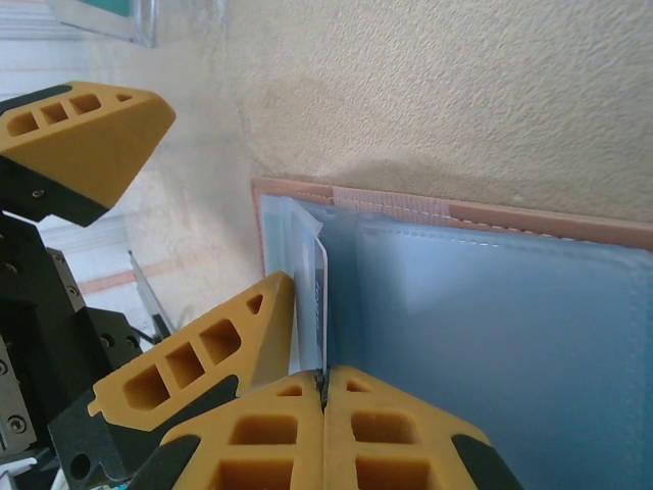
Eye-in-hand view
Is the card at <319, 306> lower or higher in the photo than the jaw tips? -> higher
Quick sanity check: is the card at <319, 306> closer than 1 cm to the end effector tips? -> no
